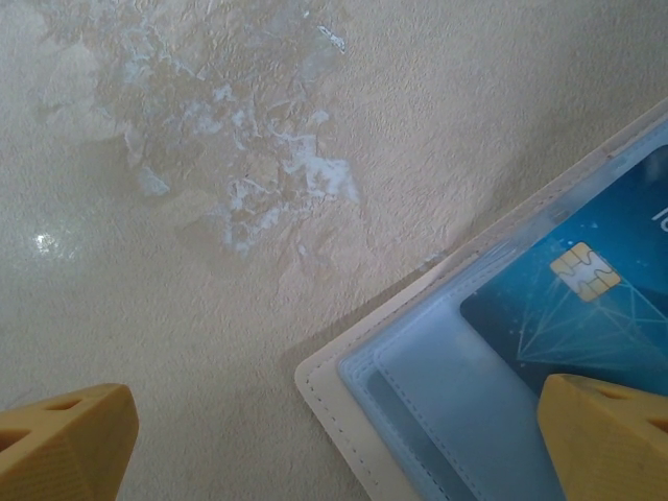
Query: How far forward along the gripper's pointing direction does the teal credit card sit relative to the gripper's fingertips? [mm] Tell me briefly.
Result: Around 8 millimeters forward.
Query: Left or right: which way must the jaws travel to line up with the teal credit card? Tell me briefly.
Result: Right, that's it.
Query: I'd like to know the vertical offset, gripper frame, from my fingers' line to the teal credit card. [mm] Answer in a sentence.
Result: Shift 19 millimeters up to line up.
